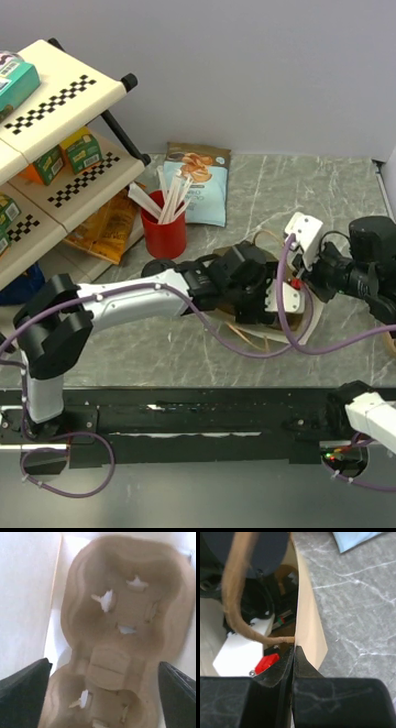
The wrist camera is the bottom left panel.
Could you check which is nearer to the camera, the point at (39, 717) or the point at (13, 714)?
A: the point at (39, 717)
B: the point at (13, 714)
B
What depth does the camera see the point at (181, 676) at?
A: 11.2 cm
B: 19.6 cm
A
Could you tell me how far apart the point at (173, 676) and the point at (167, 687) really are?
1.3 cm
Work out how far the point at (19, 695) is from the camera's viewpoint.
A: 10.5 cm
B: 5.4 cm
A
